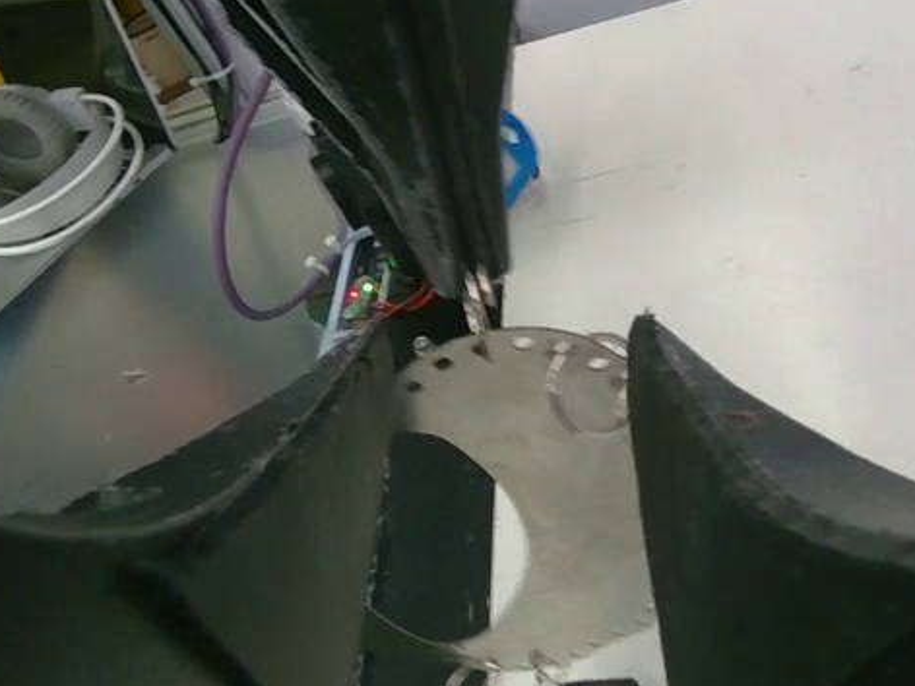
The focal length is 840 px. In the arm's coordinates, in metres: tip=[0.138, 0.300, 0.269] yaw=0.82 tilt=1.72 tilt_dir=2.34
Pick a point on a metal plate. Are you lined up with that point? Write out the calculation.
Metal plate: pixel (483, 382)
Where the gripper would land, going straight down: (509, 335)
Gap right in the image: about -0.014 m
Gap up in the image: about 0.010 m (measured parallel to the ground, though from here the point appears below the landing spot)
Image right, in the arm's axes = (cos(yaw), sin(yaw)) = (cos(0.82), sin(0.82)) = (0.682, 0.731)
Image up, in the arm's axes = (-sin(yaw), cos(yaw)) = (-0.731, 0.682)
Move = gap right * image right + gap up * image up = -0.014 * (0.682, 0.731) + 0.010 * (-0.731, 0.682) = (-0.017, -0.003) m
Target = tip + move = (0.138, 0.300) + (-0.017, -0.003) = (0.121, 0.297) m
Distance to move = sqrt((-0.017)^2 + (-0.003)^2) = 0.017 m
Lined up (within 0.02 m)? 0.017 < 0.02, so yes
